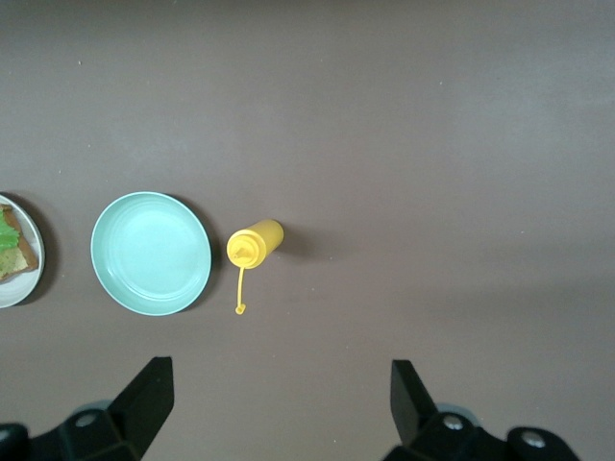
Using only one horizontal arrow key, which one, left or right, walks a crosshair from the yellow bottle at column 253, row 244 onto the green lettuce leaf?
left
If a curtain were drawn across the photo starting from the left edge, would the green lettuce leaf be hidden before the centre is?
yes
